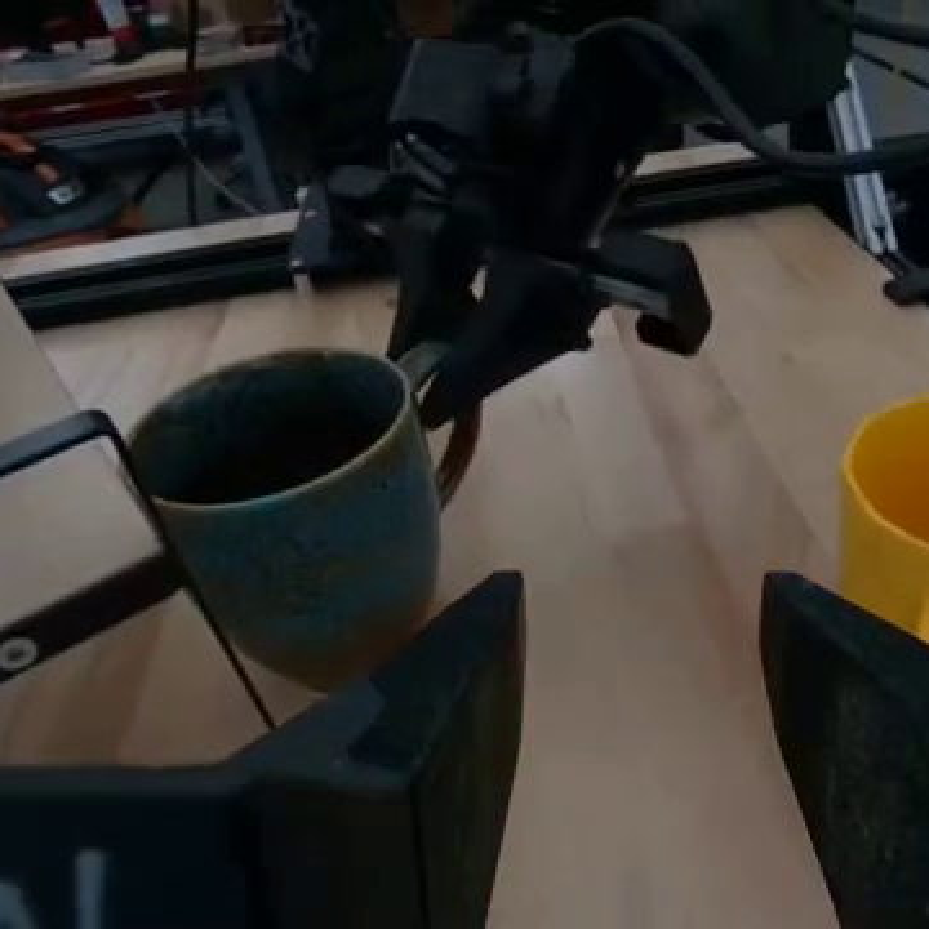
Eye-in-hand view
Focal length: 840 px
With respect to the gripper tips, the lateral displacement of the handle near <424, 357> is 2.9 in left.
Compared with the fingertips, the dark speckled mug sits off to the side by 4.2 in left.
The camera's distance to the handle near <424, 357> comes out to 13.3 in.
